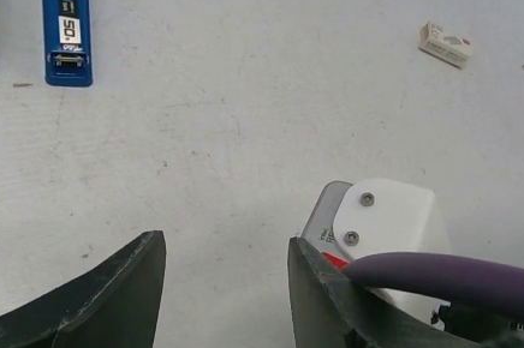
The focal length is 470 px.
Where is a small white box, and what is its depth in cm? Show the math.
Position in the image: (441, 43)
Edge pixels: (420, 32), (469, 56)
Span in the image = √((469 - 420)² + (56 - 32)²) = 55 px
Physical span ≈ 5.4 cm
Distance = focal length × physical span / span in the image = 470 × 5.4 / 55 = 46.1 cm
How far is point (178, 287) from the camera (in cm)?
29.9
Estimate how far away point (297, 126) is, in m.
0.387
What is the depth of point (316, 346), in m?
0.095
